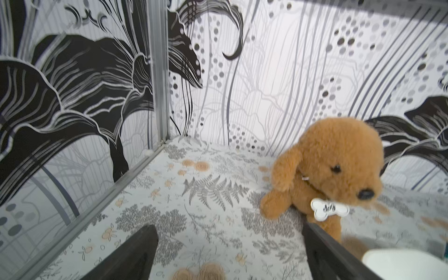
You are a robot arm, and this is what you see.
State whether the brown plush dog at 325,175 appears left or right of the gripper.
right

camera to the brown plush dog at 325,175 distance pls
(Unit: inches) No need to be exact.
9 inches

